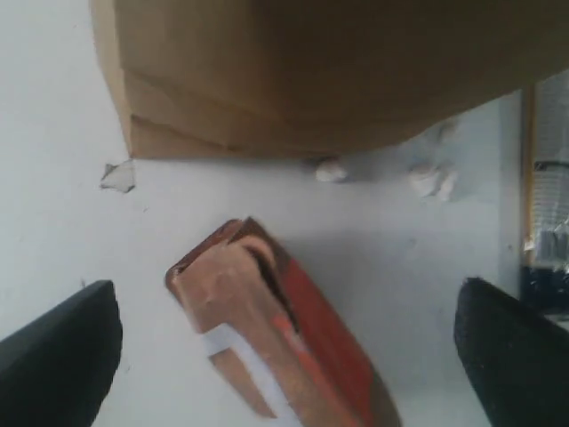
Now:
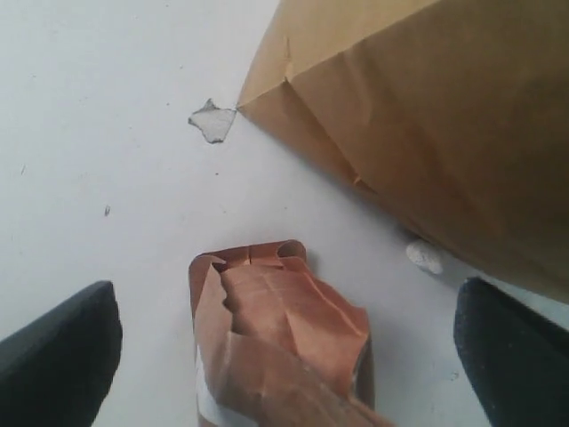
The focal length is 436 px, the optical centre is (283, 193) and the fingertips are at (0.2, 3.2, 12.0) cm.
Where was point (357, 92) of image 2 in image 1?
[155, 90]
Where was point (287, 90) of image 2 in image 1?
[136, 119]
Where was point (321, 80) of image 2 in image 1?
[138, 97]
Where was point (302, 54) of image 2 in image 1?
[123, 91]
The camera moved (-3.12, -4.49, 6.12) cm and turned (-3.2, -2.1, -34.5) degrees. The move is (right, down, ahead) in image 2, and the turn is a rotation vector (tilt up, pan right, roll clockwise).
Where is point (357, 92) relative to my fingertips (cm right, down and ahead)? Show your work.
Match in image 1: (155, 90)
Lens distortion: small
With the camera's turn undone = (155, 90) rotated by (3.2, 2.1, 34.5) degrees = (258, 15)
Disparity in x = 258 − 357 = -99 px
Pixels from centre = 258 − 283 = -25 px
Depth = (focal length × move right − pixels from centre × move ahead) ÷ disparity = (436 × (-3.12) − (-25) × 6.12) ÷ (-99) = (-1360.32 − (-153)) ÷ (-99) = -1207.32 ÷ (-99) = 12.2 cm
Right of the camera = (x − centre x) × depth ÷ focal length = (357 − 283) × 12.2 ÷ 436 = 2.1 cm
Down from the camera = (y − centre y) × depth ÷ focal length = (92 − 193) × 12.2 ÷ 436 = -2.8 cm
Offset = (right, down, depth) − fingertips = (2.1, -2.8, 12.2) − (0.2, 3.2, 12.0) = (1.9, -6.0, 0.2) cm
Between the fingers? no
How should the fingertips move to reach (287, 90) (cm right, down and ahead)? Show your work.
Match in image 1: (136, 119)
Lens distortion: small
With the camera's turn undone = (136, 119) rotated by (3.2, 2.1, 34.5) degrees = (225, 29)
Disparity in x = 225 − 287 = -62 px
Pixels from centre = 225 − 283 = -58 px
Depth = (focal length × move right − pixels from centre × move ahead) ÷ disparity = (436 × (-3.12) − (-58) × 6.12) ÷ (-62) = (-1360.32 − (-354.96)) ÷ (-62) = -1005.36 ÷ (-62) = 16.2 cm
Right of the camera = (x − centre x) × depth ÷ focal length = (287 − 283) × 16.2 ÷ 436 = 0.1 cm
Down from the camera = (y − centre y) × depth ÷ focal length = (90 − 193) × 16.2 ÷ 436 = -3.8 cm
Offset = (right, down, depth) − fingertips = (0.1, -3.8, 16.2) − (0.2, 3.2, 12.0) = (-0.1, -7.0, 4.2) cm
Between the fingers? no
